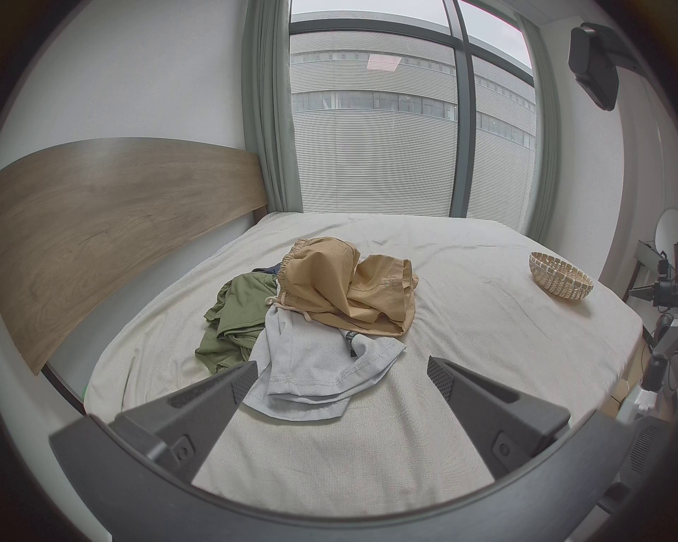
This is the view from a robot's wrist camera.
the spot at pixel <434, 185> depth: 136.9 centimetres
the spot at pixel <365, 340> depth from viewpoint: 29.3 centimetres
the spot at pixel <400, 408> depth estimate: 20.9 centimetres
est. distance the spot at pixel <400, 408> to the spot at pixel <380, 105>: 172.3 centimetres
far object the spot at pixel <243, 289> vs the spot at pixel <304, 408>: the spot at pixel <243, 289>
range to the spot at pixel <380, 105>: 108.2 centimetres
